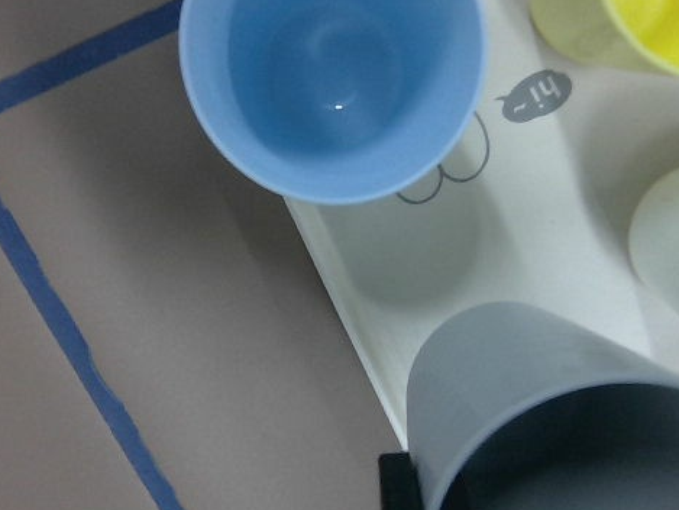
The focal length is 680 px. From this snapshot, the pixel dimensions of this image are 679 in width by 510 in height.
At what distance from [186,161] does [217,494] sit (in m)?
0.144

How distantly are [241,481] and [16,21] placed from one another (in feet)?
0.663

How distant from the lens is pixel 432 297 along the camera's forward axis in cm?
27.6

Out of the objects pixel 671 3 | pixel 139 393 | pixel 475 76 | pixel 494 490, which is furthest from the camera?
pixel 139 393

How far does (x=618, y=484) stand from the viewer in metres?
0.197

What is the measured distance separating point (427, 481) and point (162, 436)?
17.9cm

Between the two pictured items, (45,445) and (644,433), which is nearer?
(644,433)

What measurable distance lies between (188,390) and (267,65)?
136 millimetres

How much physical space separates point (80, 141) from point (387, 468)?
0.582 ft

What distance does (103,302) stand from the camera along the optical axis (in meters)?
0.276

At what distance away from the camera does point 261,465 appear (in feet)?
0.966

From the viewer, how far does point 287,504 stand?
0.299m

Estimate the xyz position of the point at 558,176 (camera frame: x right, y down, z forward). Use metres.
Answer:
(0.088, -0.032, 0.268)

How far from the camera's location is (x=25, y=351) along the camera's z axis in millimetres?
278

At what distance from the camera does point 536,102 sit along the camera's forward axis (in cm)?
26.1

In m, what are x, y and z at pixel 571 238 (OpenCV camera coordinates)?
(0.095, -0.007, 0.273)

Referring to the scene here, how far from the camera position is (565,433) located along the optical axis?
0.227 m

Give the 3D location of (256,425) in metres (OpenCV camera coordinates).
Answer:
(-0.035, 0.072, 0.290)

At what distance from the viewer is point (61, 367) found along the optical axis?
0.922 feet

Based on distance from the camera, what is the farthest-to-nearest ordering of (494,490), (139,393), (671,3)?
(139,393) > (671,3) > (494,490)

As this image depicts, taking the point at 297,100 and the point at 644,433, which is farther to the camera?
the point at 297,100

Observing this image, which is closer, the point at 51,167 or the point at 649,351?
the point at 51,167

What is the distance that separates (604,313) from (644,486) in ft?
0.342
